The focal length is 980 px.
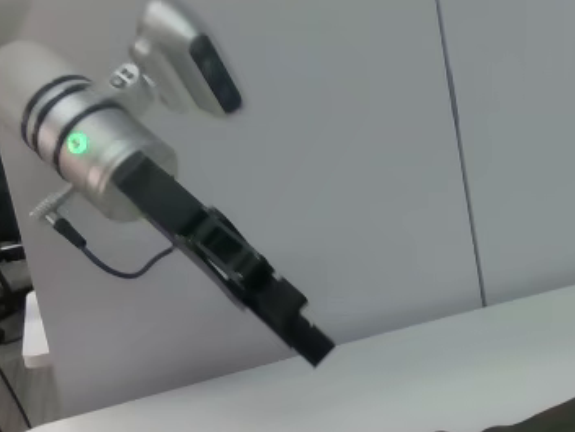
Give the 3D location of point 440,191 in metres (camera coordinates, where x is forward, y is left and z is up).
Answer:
(0.932, -0.146, 0.023)

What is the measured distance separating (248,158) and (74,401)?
26.6 centimetres

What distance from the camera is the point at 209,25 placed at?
0.856m

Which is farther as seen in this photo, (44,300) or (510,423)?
(44,300)

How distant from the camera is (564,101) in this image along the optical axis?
0.935m

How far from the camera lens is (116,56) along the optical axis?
850 millimetres

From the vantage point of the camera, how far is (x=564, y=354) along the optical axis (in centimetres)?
78.1

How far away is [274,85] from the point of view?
87.8cm

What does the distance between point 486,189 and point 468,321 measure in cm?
13.1

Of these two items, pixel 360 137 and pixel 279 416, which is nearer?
pixel 279 416

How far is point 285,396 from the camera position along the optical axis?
31.89 inches

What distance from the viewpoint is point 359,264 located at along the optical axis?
3.062 feet

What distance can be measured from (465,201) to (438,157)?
0.053m

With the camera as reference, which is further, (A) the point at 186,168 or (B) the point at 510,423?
(A) the point at 186,168

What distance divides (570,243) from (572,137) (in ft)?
0.354

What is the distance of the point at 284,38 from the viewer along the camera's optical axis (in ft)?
2.853

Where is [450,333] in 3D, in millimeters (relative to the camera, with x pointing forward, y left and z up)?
(884, -147, -106)

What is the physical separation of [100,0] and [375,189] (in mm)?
294

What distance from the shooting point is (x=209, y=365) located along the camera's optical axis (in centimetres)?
92.4

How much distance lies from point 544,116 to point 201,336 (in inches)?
15.24

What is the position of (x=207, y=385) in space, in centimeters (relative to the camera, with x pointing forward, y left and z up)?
(87.6, 6.9, -14.8)
